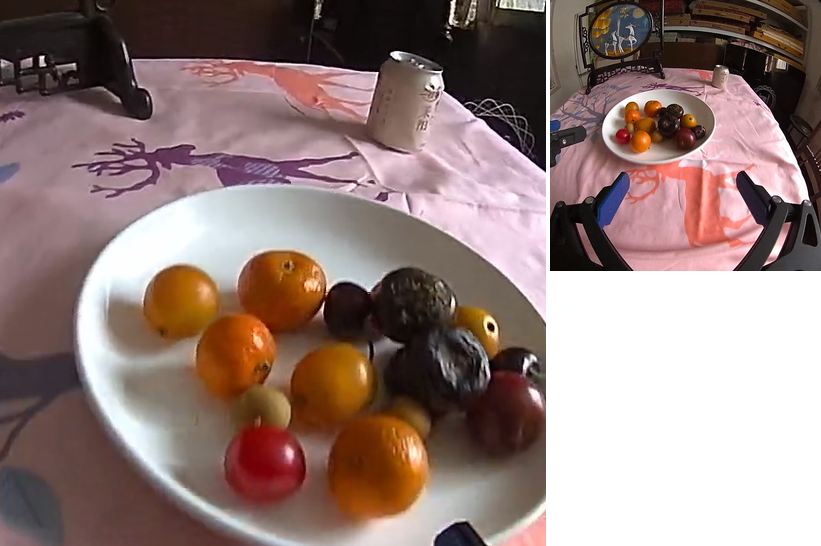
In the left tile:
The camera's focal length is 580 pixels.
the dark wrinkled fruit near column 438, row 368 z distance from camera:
248 millimeters
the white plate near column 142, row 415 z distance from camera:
238 millimeters
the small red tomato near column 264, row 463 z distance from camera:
210 millimeters
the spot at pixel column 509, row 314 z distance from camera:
329 millimeters
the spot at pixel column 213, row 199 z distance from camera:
353 millimeters
